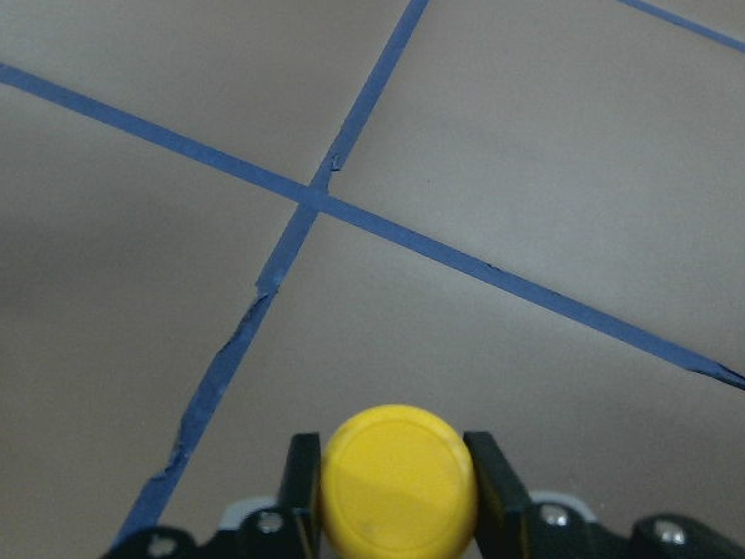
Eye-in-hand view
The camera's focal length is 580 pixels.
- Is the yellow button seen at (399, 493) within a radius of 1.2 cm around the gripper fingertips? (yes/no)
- No
